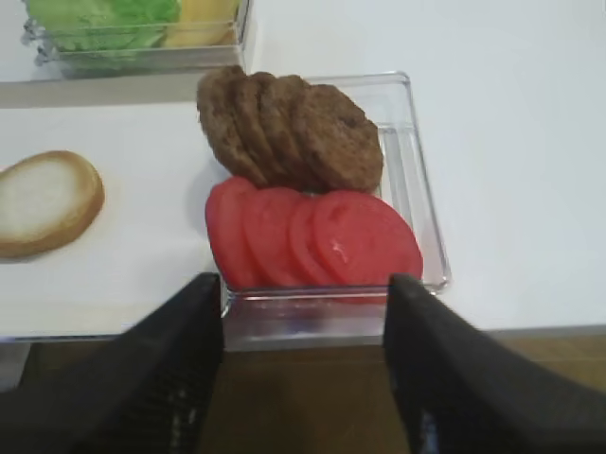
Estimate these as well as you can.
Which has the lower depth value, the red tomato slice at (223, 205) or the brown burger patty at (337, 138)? The red tomato slice.
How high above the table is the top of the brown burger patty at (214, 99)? About 3.7 inches.
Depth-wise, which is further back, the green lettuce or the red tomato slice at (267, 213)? The green lettuce.
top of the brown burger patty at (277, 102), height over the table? About 3.1 inches.
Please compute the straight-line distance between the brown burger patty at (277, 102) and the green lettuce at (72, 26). About 9.8 inches.
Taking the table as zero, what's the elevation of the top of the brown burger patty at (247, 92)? About 3.3 inches.
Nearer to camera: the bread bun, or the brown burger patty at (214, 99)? The brown burger patty.
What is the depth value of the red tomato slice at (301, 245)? About 11.4 inches.
